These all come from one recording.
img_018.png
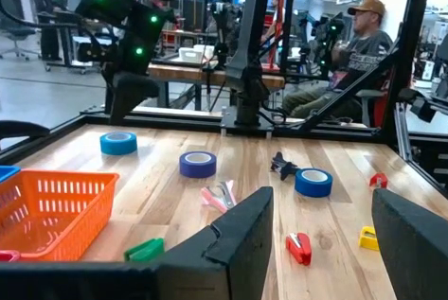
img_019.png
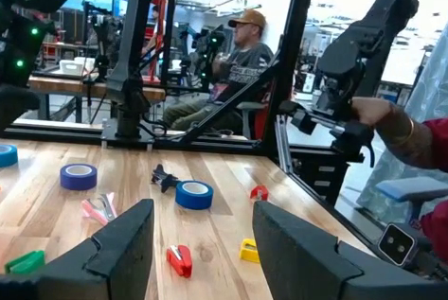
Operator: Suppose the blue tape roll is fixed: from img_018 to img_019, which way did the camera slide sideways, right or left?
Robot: right
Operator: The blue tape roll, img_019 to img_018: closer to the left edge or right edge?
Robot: right edge
